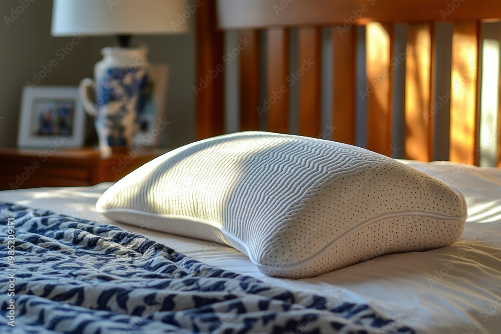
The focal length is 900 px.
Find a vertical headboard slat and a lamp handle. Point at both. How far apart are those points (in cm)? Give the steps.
Vertical headboard slat: at (465, 93), depth ≈ 193.3 cm
Lamp handle: at (88, 96), depth ≈ 251.7 cm
Difference in the image plane ≈ 91.9 cm
Depth difference = 251.7 - 193.3 = 58.4 cm
Straight-line distance = √(difference in the image plane² + depth difference²) = √(91.9² + 58.4²) = 108.9 cm
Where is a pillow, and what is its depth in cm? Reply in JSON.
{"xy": [289, 201], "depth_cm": 132.8}
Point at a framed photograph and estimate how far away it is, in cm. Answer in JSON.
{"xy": [153, 106], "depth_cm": 261.2}
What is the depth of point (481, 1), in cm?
188.3
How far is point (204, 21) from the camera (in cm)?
230.0
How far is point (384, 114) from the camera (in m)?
2.031
